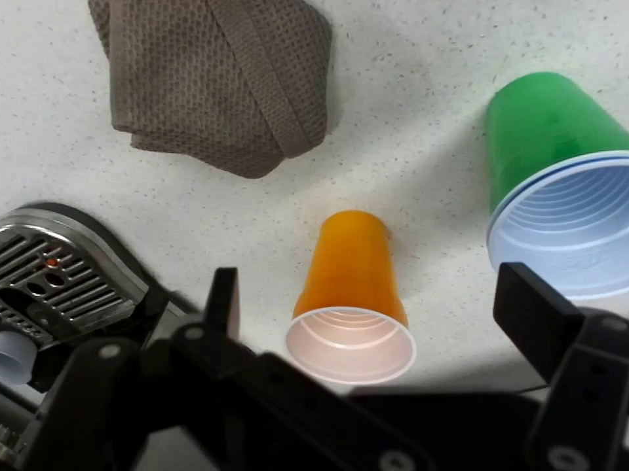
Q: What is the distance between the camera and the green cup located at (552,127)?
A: 25.6 centimeters
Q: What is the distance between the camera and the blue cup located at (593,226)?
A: 27.6 centimeters
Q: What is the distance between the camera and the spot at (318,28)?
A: 28.3 centimeters
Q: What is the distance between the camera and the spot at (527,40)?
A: 30.3 centimeters
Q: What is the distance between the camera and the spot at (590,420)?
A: 8.4 centimeters
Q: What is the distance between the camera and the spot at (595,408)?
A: 8.8 centimeters
